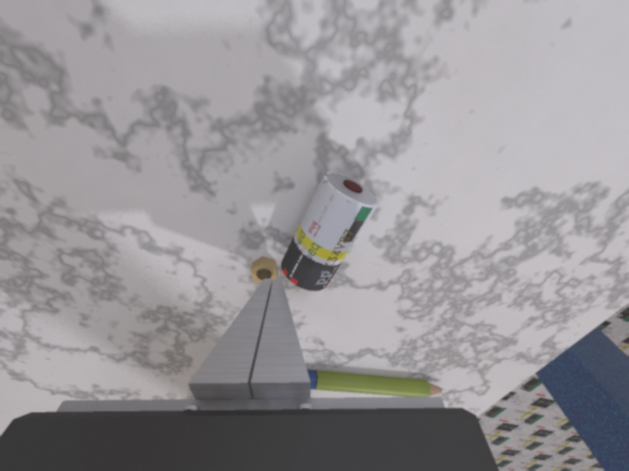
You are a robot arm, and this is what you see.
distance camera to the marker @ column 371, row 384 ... 22 cm
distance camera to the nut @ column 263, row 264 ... 15 cm
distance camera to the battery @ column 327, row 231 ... 12 cm
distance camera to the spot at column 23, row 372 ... 20 cm
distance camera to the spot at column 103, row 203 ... 14 cm
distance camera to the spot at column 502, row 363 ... 23 cm
